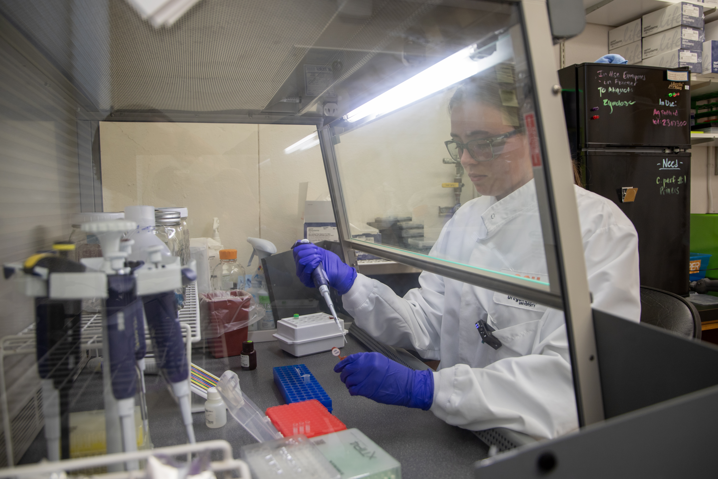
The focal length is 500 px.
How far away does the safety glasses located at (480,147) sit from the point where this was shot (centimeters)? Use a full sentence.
The distance between the lens and the safety glasses located at (480,147) is 81.3 cm.
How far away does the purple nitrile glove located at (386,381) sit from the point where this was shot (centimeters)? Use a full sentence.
The distance between the lens and the purple nitrile glove located at (386,381) is 75.7 cm.
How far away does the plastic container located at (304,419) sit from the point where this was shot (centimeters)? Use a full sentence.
The distance between the lens and the plastic container located at (304,419) is 69.2 cm.
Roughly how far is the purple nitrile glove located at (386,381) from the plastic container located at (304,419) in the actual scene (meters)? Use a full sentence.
The distance from the purple nitrile glove located at (386,381) to the plastic container located at (304,419) is 0.137 m.
